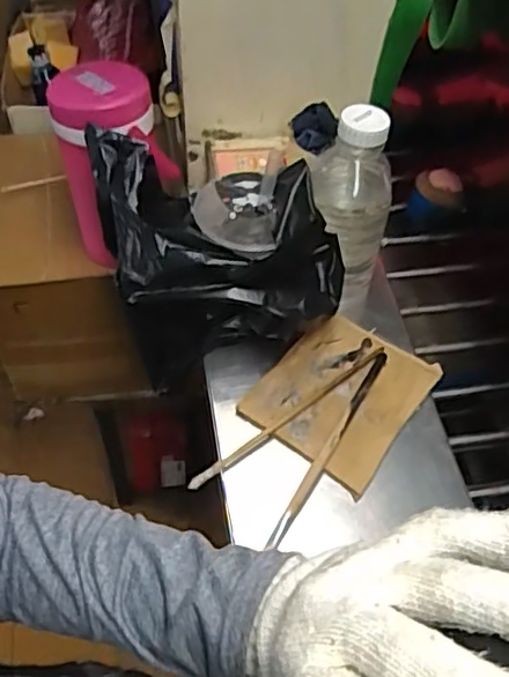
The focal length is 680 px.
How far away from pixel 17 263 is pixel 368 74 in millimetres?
529

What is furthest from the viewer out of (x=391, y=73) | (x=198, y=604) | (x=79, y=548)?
(x=391, y=73)

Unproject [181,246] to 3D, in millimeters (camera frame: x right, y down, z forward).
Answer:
(-74, -88, 685)

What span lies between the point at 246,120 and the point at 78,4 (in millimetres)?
674

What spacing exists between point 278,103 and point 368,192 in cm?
18.5

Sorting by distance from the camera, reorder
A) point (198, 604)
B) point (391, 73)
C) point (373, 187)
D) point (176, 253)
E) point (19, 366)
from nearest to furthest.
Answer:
point (198, 604), point (176, 253), point (373, 187), point (391, 73), point (19, 366)

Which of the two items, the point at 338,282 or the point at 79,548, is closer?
the point at 79,548

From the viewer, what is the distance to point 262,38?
2.647 feet

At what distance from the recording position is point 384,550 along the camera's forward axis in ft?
0.788

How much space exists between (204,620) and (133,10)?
118.9 cm

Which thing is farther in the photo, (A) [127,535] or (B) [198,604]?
(A) [127,535]

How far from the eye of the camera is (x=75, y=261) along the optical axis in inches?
39.04

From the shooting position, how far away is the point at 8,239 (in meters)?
1.039

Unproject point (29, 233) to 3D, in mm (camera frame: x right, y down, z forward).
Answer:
(-346, -156, 1057)

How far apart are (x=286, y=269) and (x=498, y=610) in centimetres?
55.3

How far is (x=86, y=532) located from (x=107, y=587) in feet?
0.114

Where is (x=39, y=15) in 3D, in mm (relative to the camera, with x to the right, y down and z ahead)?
(-400, -592, 1313)

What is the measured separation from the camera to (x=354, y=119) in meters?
0.683

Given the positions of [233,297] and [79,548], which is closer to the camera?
[79,548]

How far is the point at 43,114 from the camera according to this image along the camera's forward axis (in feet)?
3.819

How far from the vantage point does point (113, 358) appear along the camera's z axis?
1116mm

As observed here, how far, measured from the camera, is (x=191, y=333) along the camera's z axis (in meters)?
0.756

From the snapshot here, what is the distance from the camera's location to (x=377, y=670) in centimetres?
20.1
